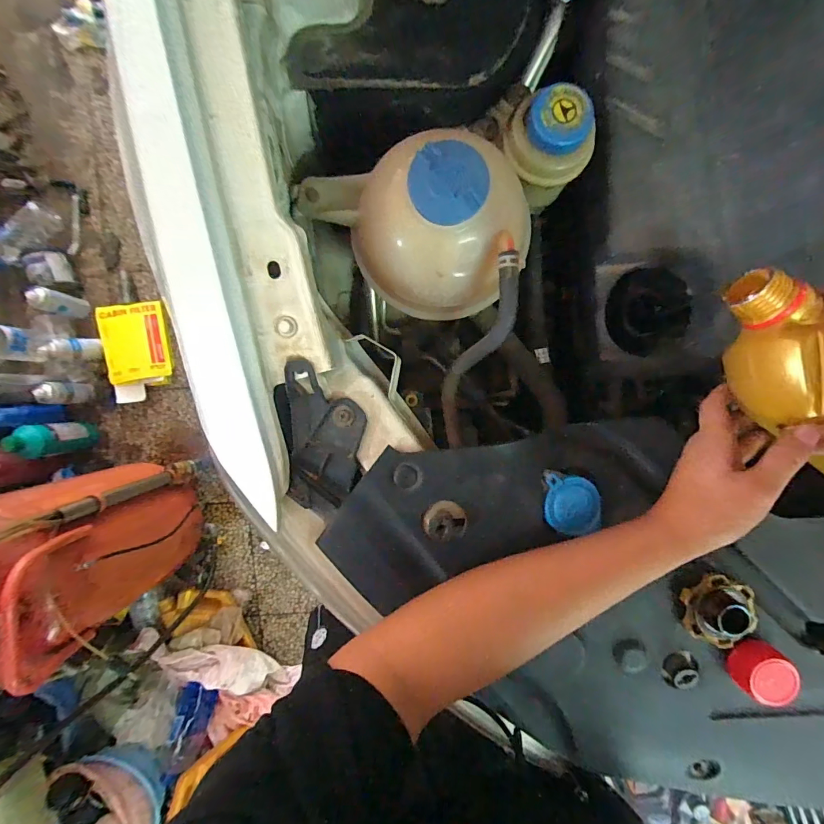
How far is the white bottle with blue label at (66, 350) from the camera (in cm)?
128.1
